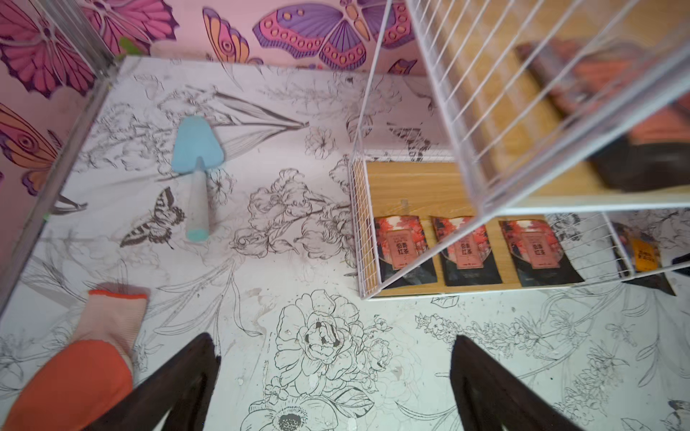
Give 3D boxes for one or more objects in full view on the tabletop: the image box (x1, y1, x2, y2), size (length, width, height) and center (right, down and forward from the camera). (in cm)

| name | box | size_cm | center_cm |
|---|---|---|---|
| light blue spatula | [171, 116, 224, 242] | [20.0, 6.9, 3.9] | [-20.3, -5.9, 33.4] |

